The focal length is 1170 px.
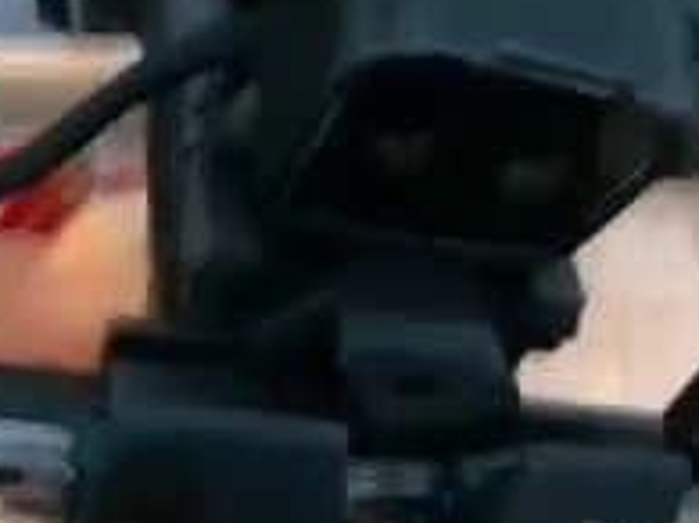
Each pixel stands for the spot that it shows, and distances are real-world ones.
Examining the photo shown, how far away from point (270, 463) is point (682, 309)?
0.363 metres

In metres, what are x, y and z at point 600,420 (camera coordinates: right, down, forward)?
(0.040, 0.025, 0.182)

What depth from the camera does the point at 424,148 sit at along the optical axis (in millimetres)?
149

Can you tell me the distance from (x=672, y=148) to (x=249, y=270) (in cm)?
6.2

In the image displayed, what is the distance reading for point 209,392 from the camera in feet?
0.520

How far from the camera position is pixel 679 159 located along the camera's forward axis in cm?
15.2

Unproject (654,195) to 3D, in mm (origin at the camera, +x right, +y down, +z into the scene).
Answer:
(149, -32, 563)

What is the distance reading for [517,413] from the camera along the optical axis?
172 millimetres

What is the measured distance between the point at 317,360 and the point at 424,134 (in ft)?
0.129

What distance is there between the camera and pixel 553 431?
0.577 ft

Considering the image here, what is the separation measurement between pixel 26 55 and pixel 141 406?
1.567ft

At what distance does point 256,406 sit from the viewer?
0.531 feet

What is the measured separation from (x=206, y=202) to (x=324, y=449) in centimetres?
5.4

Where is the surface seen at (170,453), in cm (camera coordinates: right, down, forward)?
(-2.1, 2.3, 13.8)

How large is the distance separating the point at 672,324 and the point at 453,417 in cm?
31.7

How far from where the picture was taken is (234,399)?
159mm

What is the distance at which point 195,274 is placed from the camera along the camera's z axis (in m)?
0.175

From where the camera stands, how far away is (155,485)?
138mm
